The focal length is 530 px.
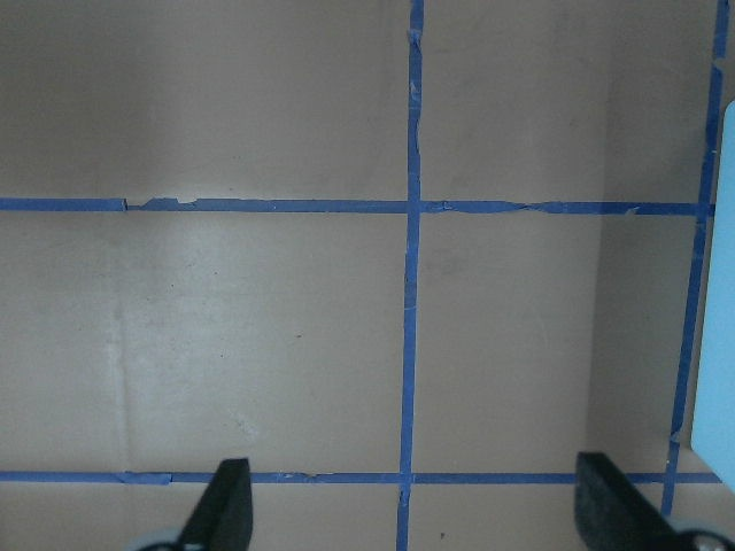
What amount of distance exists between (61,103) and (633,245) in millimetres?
473

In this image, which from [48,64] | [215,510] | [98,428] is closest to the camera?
[215,510]

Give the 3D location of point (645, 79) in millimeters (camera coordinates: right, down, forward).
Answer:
(217, -154, 419)

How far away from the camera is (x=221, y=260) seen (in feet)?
1.443

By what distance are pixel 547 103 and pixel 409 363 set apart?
23.9 centimetres

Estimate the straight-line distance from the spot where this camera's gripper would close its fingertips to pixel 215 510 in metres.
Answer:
0.062

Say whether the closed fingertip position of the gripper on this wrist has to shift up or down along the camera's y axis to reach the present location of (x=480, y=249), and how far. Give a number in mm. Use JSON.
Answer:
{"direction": "up", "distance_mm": 79}

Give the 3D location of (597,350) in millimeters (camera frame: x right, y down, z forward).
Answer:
(195, 64, 457)

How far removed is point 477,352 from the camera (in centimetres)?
45.6

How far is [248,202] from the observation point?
17.00 inches

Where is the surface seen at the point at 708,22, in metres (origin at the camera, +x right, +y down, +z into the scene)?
(0.263, -0.197, 0.412)

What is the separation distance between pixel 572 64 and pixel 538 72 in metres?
0.027

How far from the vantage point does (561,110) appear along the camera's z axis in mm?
422

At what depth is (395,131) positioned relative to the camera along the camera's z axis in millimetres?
424

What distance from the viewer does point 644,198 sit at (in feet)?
1.427

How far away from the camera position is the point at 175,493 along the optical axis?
0.475 m

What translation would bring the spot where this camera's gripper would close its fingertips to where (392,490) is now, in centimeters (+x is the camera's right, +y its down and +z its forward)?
(0.8, 13.5, 31.7)

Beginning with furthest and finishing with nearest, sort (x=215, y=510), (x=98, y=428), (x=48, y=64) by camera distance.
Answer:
(x=98, y=428)
(x=48, y=64)
(x=215, y=510)

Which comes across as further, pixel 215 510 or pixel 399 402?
pixel 399 402

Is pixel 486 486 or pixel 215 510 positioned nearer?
pixel 215 510

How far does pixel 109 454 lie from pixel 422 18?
44.8cm

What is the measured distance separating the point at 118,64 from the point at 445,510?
463mm

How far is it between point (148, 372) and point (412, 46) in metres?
0.344

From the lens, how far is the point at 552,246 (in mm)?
441

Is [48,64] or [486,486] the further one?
[486,486]

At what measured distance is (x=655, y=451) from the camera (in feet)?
1.553

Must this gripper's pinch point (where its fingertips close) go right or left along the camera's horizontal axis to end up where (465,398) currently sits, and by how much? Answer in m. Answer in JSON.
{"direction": "right", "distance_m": 0.071}
